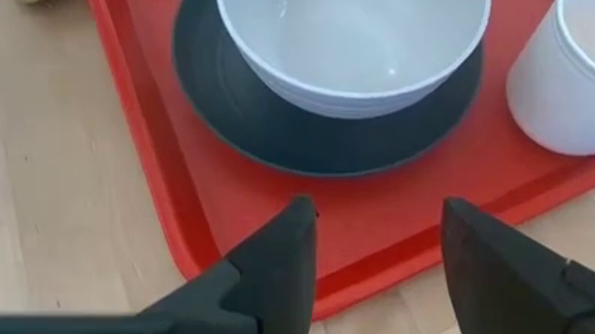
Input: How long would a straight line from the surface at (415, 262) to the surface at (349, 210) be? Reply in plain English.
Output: About 52 mm, straight-line.
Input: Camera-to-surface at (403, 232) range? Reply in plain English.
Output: Its depth is about 290 mm.
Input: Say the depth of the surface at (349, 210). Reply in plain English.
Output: 296 mm from the camera.
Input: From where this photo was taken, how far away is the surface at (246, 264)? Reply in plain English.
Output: Somewhere near 75 mm.
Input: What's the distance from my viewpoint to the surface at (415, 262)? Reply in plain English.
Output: The surface at (415, 262) sits about 265 mm away.
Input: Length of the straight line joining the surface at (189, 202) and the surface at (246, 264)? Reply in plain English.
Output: I get 222 mm.
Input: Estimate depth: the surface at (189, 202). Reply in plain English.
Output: Approximately 289 mm.
